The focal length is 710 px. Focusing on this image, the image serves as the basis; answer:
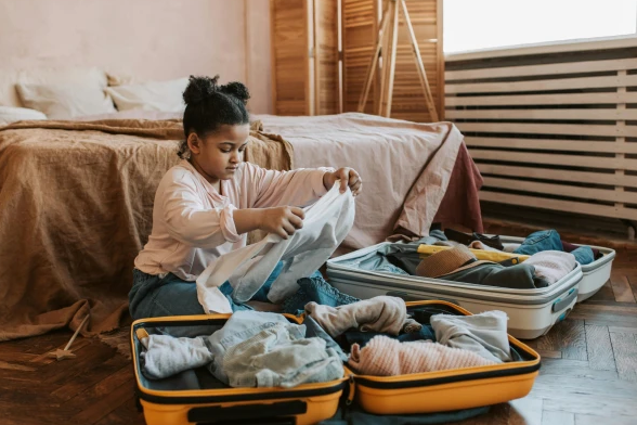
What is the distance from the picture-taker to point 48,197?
2075 millimetres

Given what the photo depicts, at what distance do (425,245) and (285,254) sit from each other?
632 millimetres

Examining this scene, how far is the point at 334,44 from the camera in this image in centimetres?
482

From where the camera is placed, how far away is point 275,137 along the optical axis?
2.58 metres

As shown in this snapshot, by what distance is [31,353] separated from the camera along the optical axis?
5.99 ft

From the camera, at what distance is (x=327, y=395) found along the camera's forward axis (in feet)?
4.33

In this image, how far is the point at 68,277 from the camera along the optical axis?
83.3 inches

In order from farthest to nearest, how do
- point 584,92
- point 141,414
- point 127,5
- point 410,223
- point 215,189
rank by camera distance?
point 127,5
point 584,92
point 410,223
point 215,189
point 141,414

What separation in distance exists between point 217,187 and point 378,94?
9.19ft

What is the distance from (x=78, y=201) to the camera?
213cm

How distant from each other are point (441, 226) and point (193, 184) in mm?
1533

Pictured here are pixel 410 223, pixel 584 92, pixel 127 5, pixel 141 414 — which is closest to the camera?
pixel 141 414

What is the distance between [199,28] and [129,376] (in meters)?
3.50

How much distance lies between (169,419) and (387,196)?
1.69 metres

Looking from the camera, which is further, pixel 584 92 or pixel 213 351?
pixel 584 92

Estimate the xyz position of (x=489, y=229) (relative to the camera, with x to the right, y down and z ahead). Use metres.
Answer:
(0.88, 0.09, 3.67)

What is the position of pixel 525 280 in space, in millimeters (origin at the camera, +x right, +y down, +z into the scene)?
(549, 179, 1897)

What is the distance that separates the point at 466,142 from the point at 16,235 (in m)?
2.70

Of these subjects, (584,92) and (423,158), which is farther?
(584,92)

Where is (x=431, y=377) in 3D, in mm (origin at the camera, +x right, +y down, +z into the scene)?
(217, 316, 1366)

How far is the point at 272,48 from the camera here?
4.98m

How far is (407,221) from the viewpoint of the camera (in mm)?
2786

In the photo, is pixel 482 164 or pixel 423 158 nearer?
pixel 423 158
